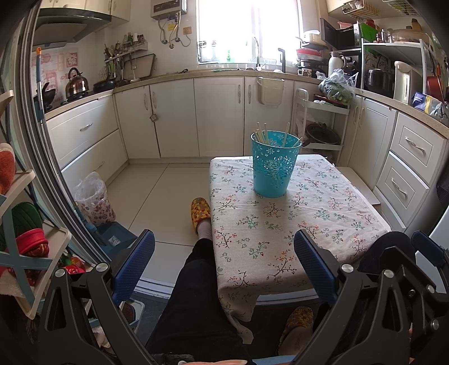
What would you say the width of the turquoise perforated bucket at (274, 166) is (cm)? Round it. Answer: Best guess: 11 centimetres.
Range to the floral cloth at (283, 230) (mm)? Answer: The camera is 375 millimetres from the floral cloth at (283, 230).
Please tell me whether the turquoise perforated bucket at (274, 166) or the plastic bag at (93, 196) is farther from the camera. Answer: My answer is the plastic bag.
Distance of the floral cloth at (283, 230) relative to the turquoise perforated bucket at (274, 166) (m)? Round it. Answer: roughly 0.16 metres
